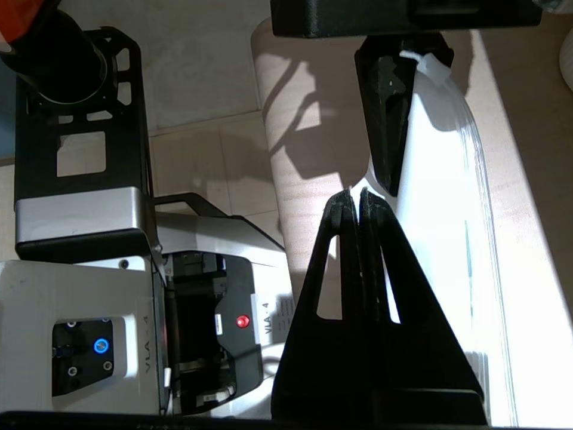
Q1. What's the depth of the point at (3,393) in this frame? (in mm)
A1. 232mm.

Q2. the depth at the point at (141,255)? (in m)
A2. 0.505m.

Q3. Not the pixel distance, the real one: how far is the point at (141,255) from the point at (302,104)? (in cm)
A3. 29.2cm.

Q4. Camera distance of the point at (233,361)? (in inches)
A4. 33.4in.

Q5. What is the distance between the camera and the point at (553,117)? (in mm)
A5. 325mm.

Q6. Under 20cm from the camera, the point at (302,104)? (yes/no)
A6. No.

